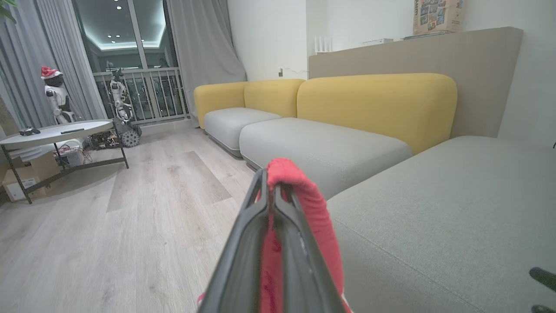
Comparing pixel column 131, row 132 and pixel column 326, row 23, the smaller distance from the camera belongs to pixel column 326, row 23.
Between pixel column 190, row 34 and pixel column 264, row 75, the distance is 1.35 m.
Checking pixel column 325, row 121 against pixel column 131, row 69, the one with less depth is pixel column 325, row 121.
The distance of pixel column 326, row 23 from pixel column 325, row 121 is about 1.22 m.
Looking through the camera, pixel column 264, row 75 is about 3.05 m away.
